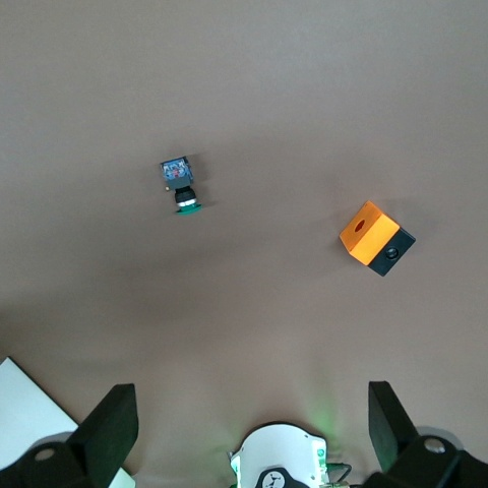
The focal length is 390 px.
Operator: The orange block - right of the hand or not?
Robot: yes
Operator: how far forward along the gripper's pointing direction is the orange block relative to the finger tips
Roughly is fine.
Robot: 379 millimeters
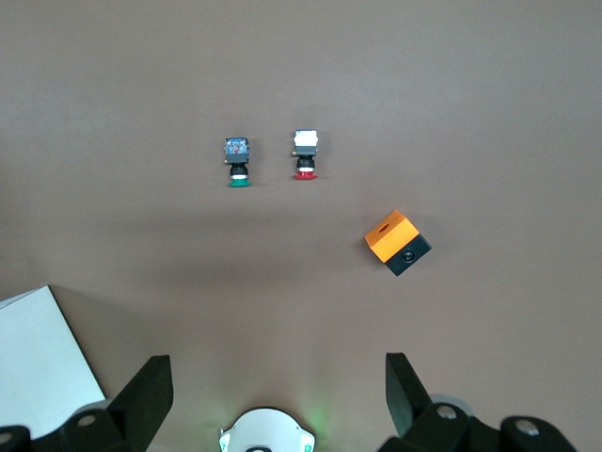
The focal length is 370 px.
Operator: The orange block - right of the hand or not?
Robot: yes
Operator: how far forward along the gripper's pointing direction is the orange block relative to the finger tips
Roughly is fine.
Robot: 395 millimeters
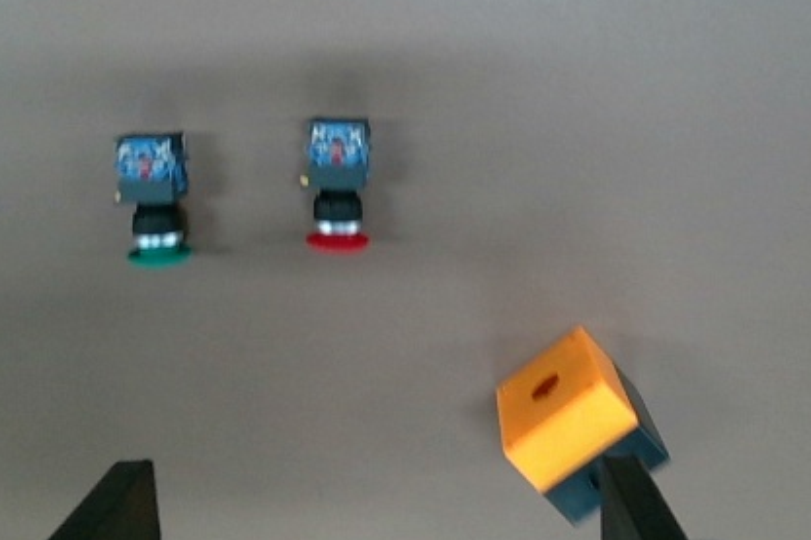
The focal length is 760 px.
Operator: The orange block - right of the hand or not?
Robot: yes
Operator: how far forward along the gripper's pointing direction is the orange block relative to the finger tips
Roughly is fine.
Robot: 250 millimeters
